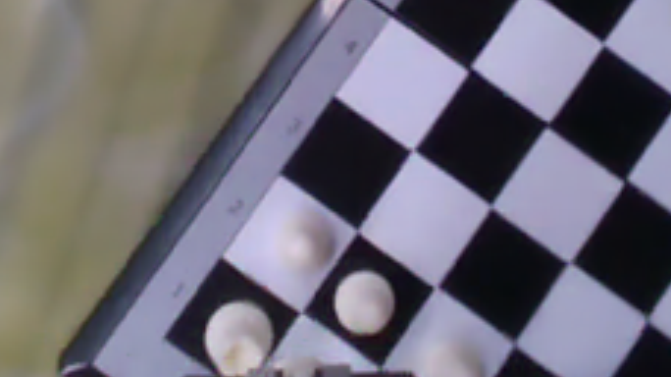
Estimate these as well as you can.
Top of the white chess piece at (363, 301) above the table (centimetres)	2
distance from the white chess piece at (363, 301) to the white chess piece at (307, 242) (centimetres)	2
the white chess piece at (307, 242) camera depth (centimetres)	30
